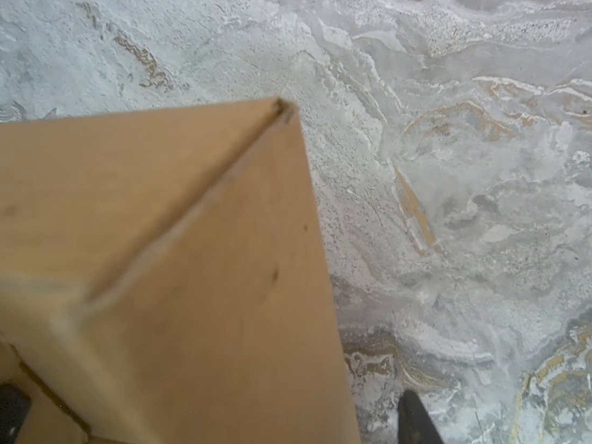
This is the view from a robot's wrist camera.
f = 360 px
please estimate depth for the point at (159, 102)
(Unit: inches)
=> 11.1
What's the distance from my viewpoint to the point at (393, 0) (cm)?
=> 24.1
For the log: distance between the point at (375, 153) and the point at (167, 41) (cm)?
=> 18.5
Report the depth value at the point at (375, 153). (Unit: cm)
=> 22.3
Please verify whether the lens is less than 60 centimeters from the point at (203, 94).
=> yes
